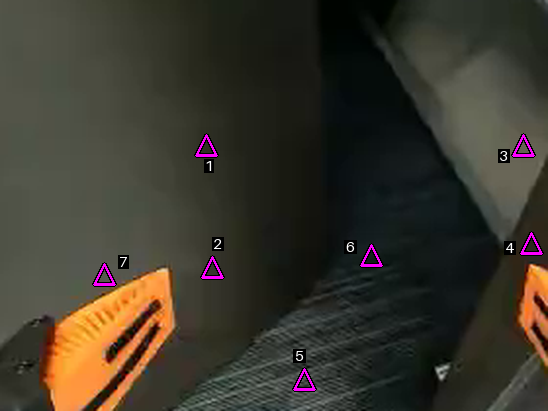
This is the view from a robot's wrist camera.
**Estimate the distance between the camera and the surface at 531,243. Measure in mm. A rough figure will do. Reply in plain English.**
The depth is 352 mm.

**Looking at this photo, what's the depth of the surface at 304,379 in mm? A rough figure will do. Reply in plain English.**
About 993 mm.

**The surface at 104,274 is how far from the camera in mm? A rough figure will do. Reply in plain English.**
Estimated at 626 mm.

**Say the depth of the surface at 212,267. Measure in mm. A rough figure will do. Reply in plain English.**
It's roughly 777 mm from the lens.

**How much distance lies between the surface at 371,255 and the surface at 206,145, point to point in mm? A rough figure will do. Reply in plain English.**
Best guess: 660 mm.

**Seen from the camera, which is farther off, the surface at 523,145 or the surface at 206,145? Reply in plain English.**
The surface at 523,145, it's more distant.

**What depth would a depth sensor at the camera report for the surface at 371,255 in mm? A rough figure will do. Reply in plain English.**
About 1146 mm.

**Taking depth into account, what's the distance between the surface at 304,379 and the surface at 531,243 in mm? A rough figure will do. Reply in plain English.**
~732 mm

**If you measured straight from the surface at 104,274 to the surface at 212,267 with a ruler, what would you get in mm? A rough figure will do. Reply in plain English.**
Close to 189 mm.

